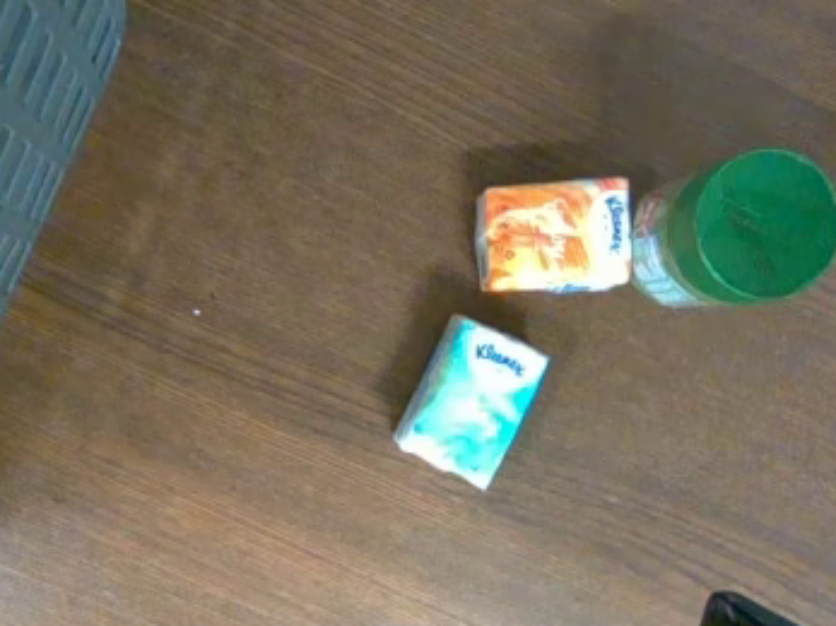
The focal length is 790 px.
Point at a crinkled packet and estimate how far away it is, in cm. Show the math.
Location: (471, 403)
Opposite edges: (438, 469), (504, 334)
Size in the image = √((504 - 438)² + (469 - 334)²) = 150 px
Real size ≈ 7.5 cm
Distance from the camera = focal length × real size / size in the image = 790 × 7.5 / 150 = 39.5 cm
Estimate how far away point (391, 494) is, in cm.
42.3
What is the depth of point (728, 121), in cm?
42.1
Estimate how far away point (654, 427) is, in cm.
42.5
